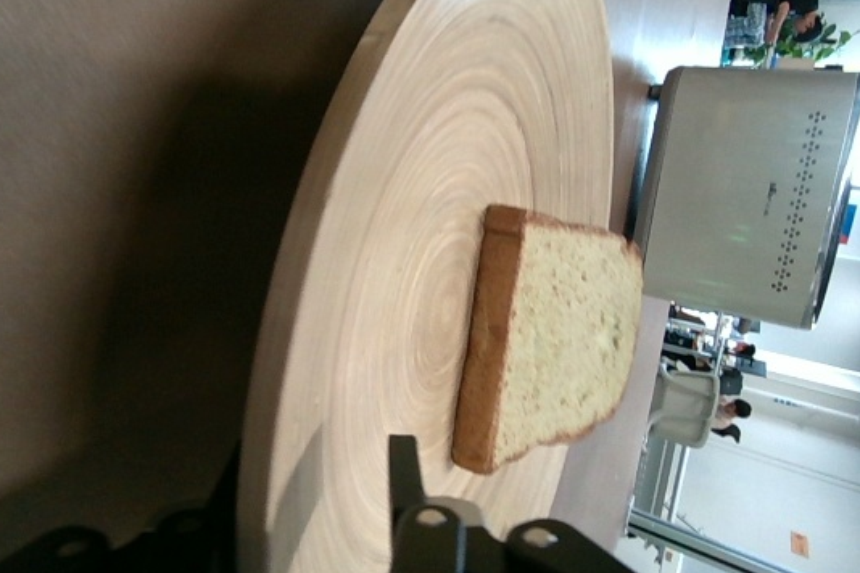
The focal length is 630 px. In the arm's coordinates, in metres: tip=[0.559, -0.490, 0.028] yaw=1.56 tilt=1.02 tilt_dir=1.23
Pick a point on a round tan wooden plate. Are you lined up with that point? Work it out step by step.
Round tan wooden plate: at (472, 100)
Where the gripper would land if lowered straight down: (326, 469)
Offset right in the image ≈ 0.107 m
Offset up in the image ≈ 0.080 m
Image right, in the arm's axes = (cos(yaw), sin(yaw)) = (cos(1.56), sin(1.56)) = (0.011, 1.000)
Image up, in the arm's axes = (-sin(yaw), cos(yaw)) = (-1.000, 0.011)
Move = offset right × image right + offset up × image up = 0.107 × (0.011, 1.000) + 0.080 × (-1.000, 0.011) = (-0.079, 0.108) m
New position = tip + move = (0.559, -0.490) + (-0.079, 0.108) = (0.480, -0.382) m
Distance to move = √((-0.079)² + 0.108²) = 0.134 m
Lined up (within 0.02 m)? 0.134 ≥ 0.02, so no
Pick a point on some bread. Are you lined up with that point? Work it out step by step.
Bread: at (559, 285)
Where the gripper would land if lowered straight down: (326, 469)
Offset right in the image ≈ 0.159 m
Offset up in the image ≈ -0.009 m (measured in the arm's xy plane; from this camera angle, the point appears above the landing spot)
Image right, in the arm's axes = (cos(yaw), sin(yaw)) = (cos(1.56), sin(1.56)) = (0.011, 1.000)
Image up, in the arm's axes = (-sin(yaw), cos(yaw)) = (-1.000, 0.011)
Move = offset right × image right + offset up × image up = 0.159 × (0.011, 1.000) + (-0.009) × (-1.000, 0.011) = (0.011, 0.159) m
New position = tip + move = (0.559, -0.490) + (0.011, 0.159) = (0.570, -0.331) m
Distance to move = √(0.011² + 0.159²) = 0.159 m
Lined up (within 0.02 m)? 0.159 ≥ 0.02, so no
